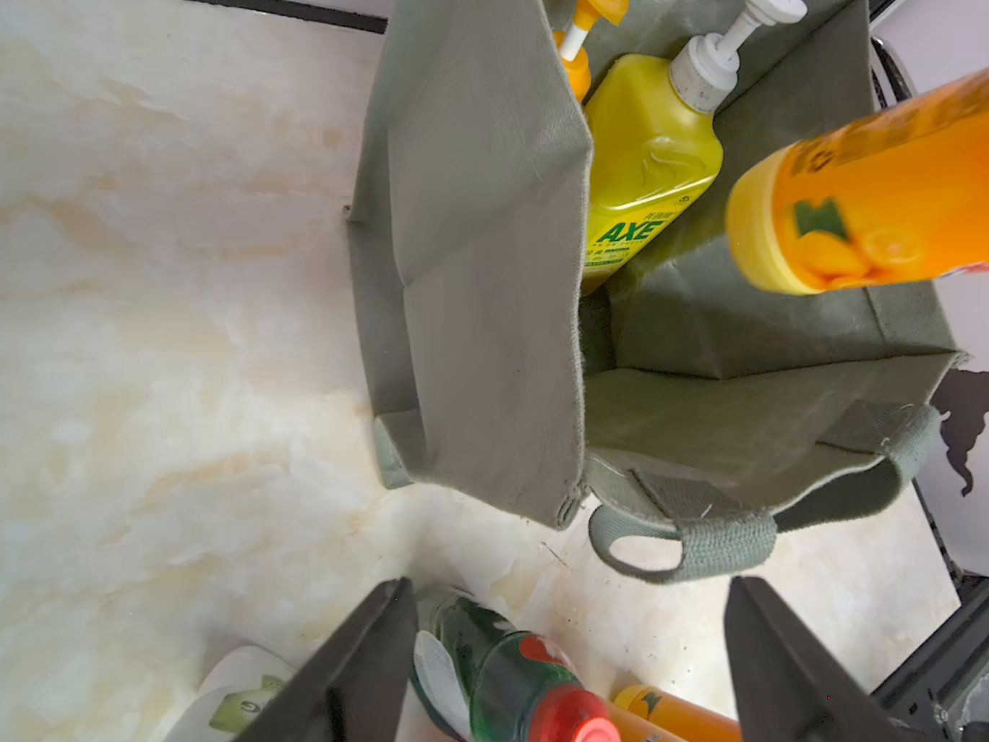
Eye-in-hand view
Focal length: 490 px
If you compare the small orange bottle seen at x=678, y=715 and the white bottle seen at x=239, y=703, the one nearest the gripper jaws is the white bottle.
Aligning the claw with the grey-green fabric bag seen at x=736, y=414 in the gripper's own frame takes 10 centimetres to the right and 8 centimetres down.
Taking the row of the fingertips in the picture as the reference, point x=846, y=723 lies below it.
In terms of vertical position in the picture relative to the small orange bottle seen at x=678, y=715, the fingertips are further up.
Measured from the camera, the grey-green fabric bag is 28 centimetres away.
